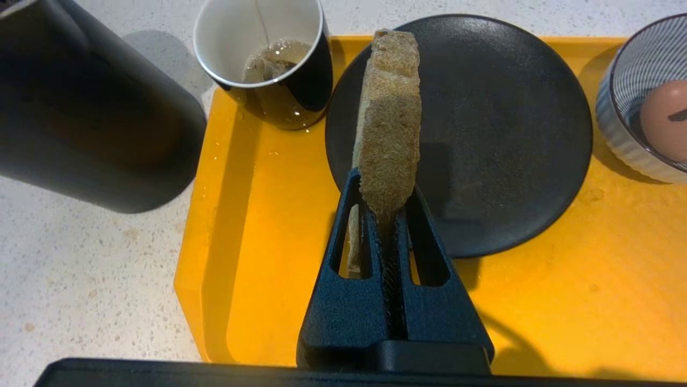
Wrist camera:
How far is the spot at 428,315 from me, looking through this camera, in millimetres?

The depth is 75mm.

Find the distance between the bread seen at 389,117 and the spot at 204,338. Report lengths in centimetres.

I get 24.5cm.

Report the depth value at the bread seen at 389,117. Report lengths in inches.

The bread seen at 389,117 sits about 3.8in away.

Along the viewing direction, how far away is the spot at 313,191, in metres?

Estimated at 0.296m.

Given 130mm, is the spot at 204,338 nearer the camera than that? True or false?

false

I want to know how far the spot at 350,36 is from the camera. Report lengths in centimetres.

It's roughly 31.2cm from the lens.

